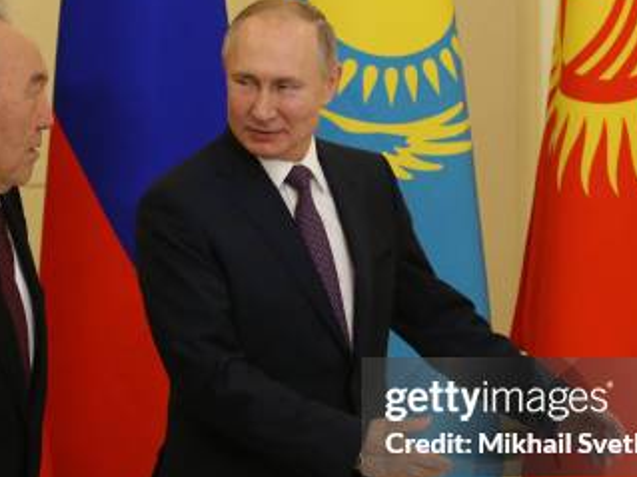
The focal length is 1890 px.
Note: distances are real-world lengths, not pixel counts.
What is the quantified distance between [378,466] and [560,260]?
135 cm

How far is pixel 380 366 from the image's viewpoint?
8.48ft

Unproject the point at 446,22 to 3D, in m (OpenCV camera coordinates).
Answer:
(0.25, -0.42, 3.72)

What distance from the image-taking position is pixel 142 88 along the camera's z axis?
3.54 m

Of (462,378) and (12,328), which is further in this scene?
(462,378)

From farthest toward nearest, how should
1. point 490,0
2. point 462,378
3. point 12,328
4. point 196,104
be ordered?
point 490,0, point 196,104, point 462,378, point 12,328

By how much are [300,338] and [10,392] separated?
39cm

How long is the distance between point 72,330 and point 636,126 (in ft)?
3.74

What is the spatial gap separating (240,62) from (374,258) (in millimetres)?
334

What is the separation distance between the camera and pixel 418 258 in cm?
278

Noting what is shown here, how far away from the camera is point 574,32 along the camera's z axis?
11.9 ft

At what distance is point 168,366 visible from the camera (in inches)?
97.2

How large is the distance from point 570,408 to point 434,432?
38 centimetres

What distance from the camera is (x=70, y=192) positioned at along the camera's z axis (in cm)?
359

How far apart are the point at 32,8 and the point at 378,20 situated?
1.62 metres

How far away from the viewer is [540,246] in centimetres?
371

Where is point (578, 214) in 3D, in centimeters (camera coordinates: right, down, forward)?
(50, -5, 365)

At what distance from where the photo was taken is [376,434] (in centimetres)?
238

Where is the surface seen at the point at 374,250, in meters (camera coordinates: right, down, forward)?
(0.08, 0.02, 2.63)

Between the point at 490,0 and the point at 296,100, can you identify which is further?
the point at 490,0

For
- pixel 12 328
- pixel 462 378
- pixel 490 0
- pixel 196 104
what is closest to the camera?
pixel 12 328

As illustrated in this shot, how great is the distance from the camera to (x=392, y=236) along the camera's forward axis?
2.69 m
